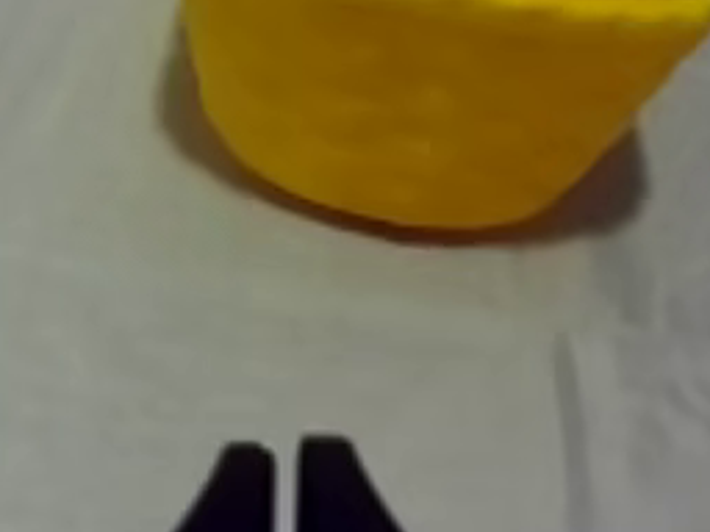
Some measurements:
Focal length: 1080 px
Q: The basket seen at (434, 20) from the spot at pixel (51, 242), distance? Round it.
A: roughly 6 inches
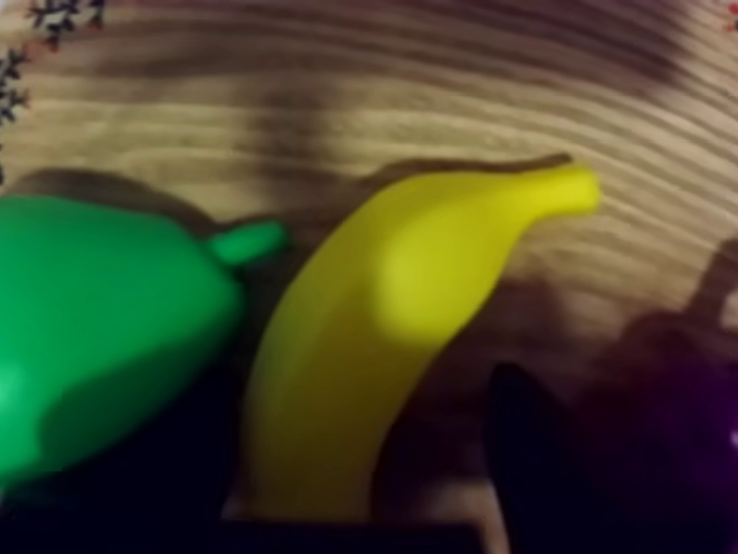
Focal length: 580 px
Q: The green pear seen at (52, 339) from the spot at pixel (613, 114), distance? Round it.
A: roughly 5 inches
